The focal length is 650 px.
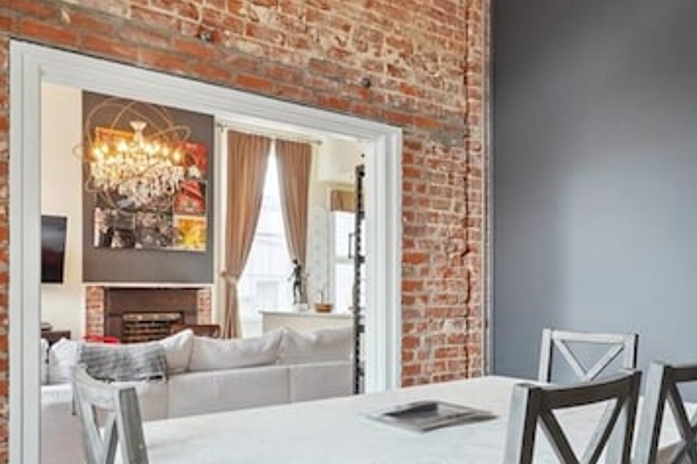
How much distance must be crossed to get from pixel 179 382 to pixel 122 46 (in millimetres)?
2094

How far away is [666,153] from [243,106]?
215 centimetres

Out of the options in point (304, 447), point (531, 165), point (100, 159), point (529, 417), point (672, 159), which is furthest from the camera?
point (100, 159)

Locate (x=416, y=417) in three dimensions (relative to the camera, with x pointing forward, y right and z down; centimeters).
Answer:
(202, 21, 59)

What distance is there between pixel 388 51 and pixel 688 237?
1.91 m

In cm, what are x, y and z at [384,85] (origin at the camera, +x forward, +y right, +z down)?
(383, 21, -84)

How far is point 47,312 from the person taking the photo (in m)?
7.13

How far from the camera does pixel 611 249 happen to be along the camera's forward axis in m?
3.56

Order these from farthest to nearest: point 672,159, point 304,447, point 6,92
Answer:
1. point 672,159
2. point 6,92
3. point 304,447

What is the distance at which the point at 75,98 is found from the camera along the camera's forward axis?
750 cm

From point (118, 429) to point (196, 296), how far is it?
6.92m

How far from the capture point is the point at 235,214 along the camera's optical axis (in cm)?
840

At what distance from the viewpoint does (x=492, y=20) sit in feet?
14.3

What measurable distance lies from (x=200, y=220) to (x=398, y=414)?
6479 millimetres

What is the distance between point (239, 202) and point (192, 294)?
132 centimetres

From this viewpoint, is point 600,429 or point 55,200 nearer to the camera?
point 600,429

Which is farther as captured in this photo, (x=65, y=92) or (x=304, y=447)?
(x=65, y=92)

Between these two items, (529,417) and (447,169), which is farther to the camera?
(447,169)

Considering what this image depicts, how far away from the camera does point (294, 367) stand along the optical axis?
4624 mm

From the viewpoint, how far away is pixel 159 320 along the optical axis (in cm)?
766

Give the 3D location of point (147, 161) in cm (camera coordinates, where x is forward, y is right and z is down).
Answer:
(667, -202, -70)

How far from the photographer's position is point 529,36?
4100 mm

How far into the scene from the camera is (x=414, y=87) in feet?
13.0
